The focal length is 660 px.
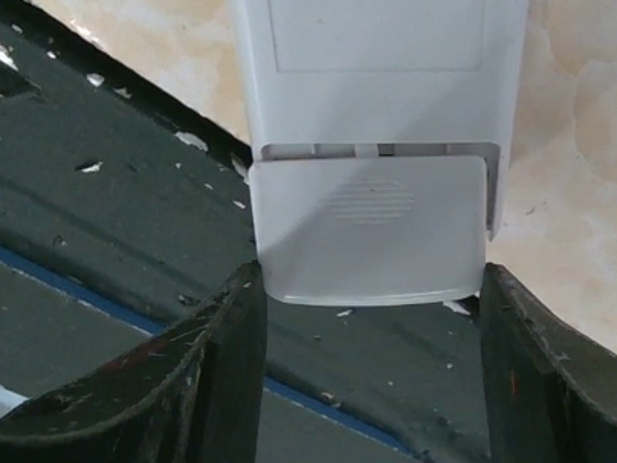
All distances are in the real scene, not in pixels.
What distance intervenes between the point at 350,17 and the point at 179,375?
6.4 cm

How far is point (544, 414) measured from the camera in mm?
80

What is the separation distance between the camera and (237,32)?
11.6cm

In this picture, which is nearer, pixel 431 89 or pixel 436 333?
pixel 431 89

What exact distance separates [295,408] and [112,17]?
0.435ft

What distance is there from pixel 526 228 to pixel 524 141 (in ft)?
0.09

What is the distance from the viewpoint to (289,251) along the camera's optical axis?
14.0cm

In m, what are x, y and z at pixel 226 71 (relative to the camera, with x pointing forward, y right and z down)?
(0.144, -0.017, -0.035)

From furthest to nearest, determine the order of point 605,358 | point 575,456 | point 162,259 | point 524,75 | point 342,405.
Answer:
point 342,405
point 162,259
point 524,75
point 605,358
point 575,456

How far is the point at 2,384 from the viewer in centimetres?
21.8

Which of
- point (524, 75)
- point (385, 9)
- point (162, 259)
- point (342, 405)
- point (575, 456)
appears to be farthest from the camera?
point (342, 405)

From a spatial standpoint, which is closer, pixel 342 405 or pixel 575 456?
pixel 575 456

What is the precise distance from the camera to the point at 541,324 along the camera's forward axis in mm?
101

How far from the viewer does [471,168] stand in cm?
12.7

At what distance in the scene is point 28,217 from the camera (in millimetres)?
176

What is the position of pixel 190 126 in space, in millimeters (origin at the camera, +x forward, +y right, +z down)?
(155, -27, -24)

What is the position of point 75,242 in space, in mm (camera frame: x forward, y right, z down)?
(181, -59, 2)

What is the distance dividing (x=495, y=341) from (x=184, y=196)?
0.284 ft

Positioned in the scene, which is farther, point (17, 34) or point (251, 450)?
point (17, 34)

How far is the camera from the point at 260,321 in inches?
4.88

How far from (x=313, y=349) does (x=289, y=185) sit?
0.271 ft

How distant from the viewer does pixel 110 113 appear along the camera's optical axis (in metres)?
0.15
